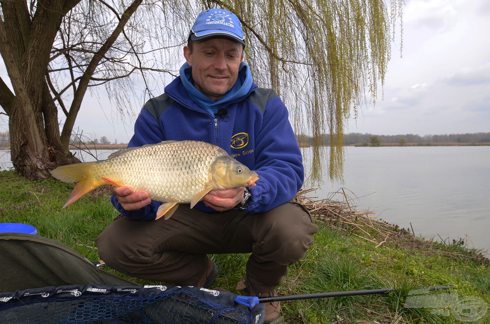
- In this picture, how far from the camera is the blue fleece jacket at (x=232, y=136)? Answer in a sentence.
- The distance from the camera to the blue fleece jacket at (x=232, y=136) is 4.6 ft.
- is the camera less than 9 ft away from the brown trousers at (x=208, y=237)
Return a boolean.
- True
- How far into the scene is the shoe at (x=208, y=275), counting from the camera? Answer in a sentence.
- In this image, the depth of the shoe at (x=208, y=275) is roughly 4.7 ft.
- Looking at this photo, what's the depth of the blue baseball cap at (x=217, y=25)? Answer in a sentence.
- The blue baseball cap at (x=217, y=25) sits 4.5 ft from the camera.
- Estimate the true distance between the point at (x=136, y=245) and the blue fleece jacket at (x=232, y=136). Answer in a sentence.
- A string stretched from the point at (x=136, y=245) to the blue fleece jacket at (x=232, y=136) would measure 1.5 ft.
